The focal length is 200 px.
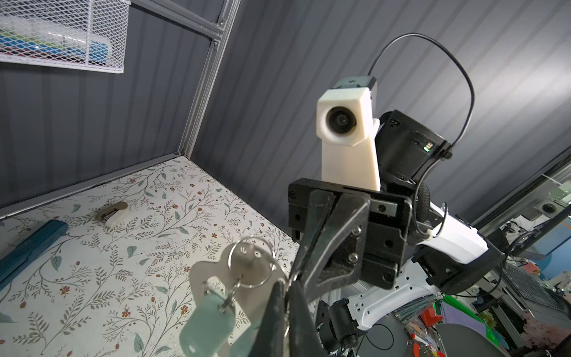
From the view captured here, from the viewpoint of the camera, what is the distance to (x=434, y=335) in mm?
808

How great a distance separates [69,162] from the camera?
1.639 ft

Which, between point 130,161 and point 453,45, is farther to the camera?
point 130,161

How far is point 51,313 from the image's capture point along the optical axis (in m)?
0.347

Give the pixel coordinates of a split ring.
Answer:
(251, 262)

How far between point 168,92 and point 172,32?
16.7 cm

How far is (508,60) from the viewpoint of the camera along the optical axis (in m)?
0.495

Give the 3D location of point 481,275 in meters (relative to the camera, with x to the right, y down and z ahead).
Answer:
(0.331, 0.152, 0.337)

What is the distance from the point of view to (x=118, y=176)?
1.994ft

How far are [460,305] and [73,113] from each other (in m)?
1.668

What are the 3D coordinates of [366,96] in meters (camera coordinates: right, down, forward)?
(0.052, -0.049, 0.129)

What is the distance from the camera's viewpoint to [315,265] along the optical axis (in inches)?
4.47

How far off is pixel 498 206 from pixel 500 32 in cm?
43.7

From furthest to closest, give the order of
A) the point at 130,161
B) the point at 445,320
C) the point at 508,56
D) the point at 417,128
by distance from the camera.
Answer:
the point at 445,320 → the point at 130,161 → the point at 508,56 → the point at 417,128

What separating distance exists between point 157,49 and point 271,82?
32.9 cm

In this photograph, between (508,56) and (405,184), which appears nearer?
(405,184)

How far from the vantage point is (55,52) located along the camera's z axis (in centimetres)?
27.7

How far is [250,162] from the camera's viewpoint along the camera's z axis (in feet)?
2.658

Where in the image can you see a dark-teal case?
(30, 244)
